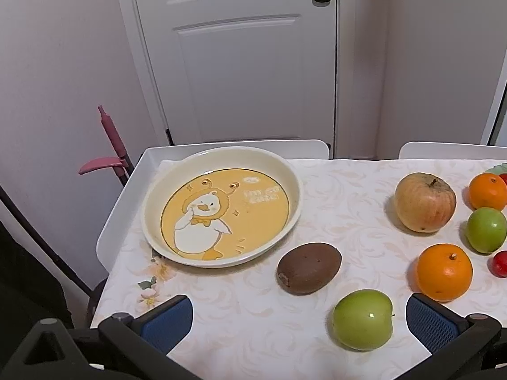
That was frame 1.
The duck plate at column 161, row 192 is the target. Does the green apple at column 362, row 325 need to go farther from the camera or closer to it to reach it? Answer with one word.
Farther
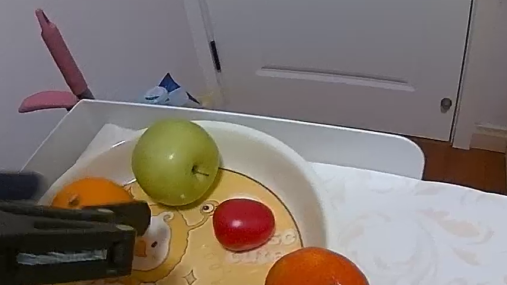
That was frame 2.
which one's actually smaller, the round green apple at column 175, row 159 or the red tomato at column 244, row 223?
The red tomato
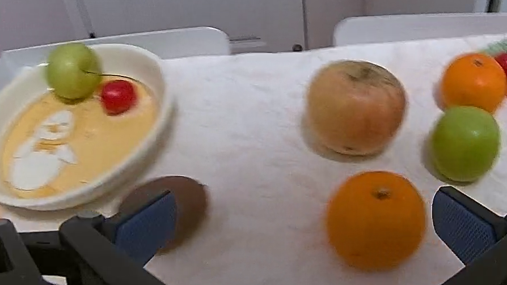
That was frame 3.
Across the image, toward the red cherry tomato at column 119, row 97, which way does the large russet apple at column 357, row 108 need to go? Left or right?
Left
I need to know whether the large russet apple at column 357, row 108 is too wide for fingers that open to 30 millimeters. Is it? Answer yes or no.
Yes
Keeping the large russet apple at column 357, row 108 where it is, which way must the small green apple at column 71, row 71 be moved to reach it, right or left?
Right
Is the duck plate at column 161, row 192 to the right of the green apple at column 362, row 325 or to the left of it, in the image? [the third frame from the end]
Left
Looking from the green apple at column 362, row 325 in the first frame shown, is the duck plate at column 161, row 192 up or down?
Up
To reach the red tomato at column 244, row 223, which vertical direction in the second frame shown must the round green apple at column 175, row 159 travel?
Down
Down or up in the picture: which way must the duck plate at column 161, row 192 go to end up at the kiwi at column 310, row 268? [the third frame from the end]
Down
